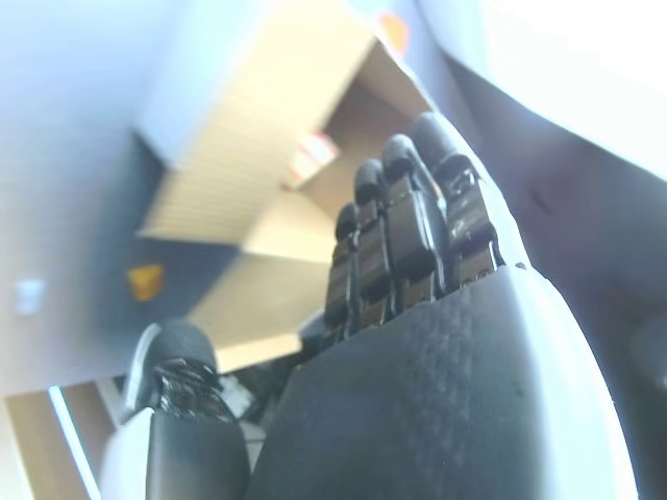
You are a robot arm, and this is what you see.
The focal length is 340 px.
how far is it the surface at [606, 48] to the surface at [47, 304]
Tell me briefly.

Around 573 millimetres.

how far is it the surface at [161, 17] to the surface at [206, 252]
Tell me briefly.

Around 250 millimetres.

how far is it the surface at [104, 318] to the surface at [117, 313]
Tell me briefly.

Around 13 millimetres.

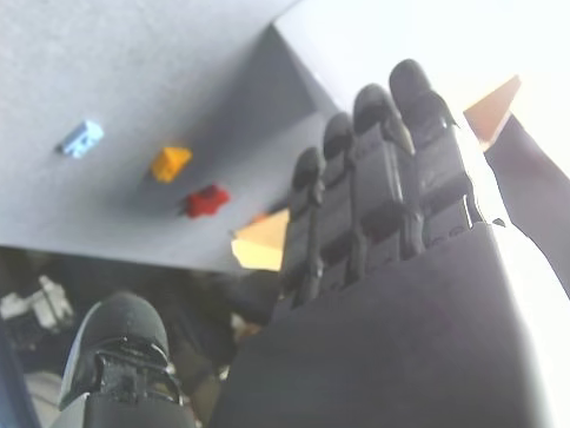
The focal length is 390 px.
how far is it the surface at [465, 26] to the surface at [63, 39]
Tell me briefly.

Around 291 millimetres.

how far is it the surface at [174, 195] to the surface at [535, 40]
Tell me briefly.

Around 489 millimetres.

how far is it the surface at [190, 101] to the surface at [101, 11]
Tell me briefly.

Around 119 millimetres.

